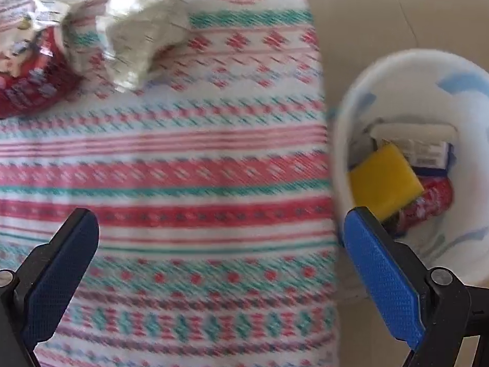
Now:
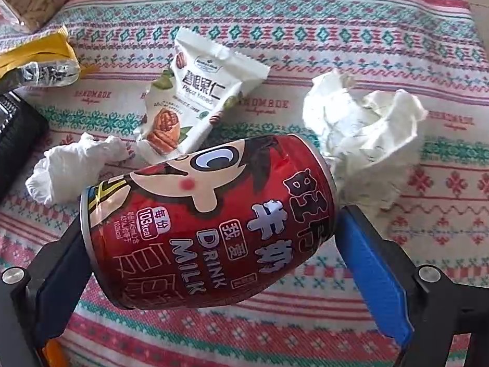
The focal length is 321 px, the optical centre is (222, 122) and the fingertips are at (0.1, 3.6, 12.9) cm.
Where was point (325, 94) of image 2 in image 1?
out of view
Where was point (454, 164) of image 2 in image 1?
[235, 27]
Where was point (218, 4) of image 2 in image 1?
out of view
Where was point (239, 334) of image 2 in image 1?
[65, 177]
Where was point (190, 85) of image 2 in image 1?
[41, 20]
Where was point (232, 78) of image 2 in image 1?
[64, 5]
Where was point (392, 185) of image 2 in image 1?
[146, 37]
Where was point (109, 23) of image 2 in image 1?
out of view
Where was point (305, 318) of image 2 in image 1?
[105, 155]
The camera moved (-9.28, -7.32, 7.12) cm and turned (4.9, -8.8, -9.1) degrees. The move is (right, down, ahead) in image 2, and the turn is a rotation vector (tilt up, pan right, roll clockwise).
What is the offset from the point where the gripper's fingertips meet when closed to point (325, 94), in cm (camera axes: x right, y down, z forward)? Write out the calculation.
Same point in image 1: out of view, so can't triangulate
Estimated depth ≈ 17.9 cm
Right of the camera ≈ 6.0 cm
Down from the camera ≈ -1.6 cm
From the fingertips = (right, down, depth) - fingertips = (6.0, -1.6, 17.9) - (0.1, 3.6, 12.9) = (5.9, -5.2, 5.0) cm
Between the fingers? no
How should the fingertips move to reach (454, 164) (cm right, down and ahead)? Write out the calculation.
Same point in image 1: (235, 27)
Lens distortion: too large to triangulate
Estimated depth ≈ 16.6 cm
Right of the camera ≈ 15.0 cm
Down from the camera ≈ 2.7 cm
From the fingertips = (right, down, depth) - fingertips = (15.0, 2.7, 16.6) - (0.1, 3.6, 12.9) = (14.9, -0.9, 3.7) cm
Between the fingers? no
